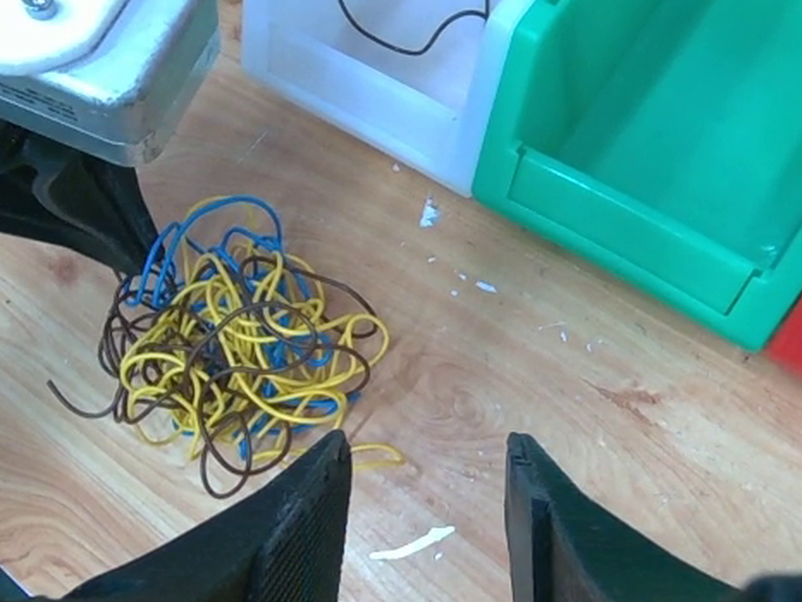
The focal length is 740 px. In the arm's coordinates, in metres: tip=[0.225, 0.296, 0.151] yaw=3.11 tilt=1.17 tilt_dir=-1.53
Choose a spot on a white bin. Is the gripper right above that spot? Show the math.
White bin: at (408, 100)
Spot straight below the gripper: (504, 514)
Gap right in the picture ≈ -0.030 m
Gap up in the picture ≈ 0.152 m
Picture right, in the arm's axes = (cos(yaw), sin(yaw)) = (cos(3.11), sin(3.11)) = (-1.000, 0.032)
Picture up, in the arm's axes = (-sin(yaw), cos(yaw)) = (-0.032, -1.000)
Move = gap right · picture right + gap up · picture up = -0.030 · (-1.000, 0.032) + 0.152 · (-0.032, -1.000) = (0.025, -0.153) m
New position = tip + move = (0.225, 0.296) + (0.025, -0.153) = (0.250, 0.143) m
Distance to move = √(0.025² + (-0.153)²) = 0.155 m
Lined up (within 0.02 m)? 0.155 ≥ 0.02, so no
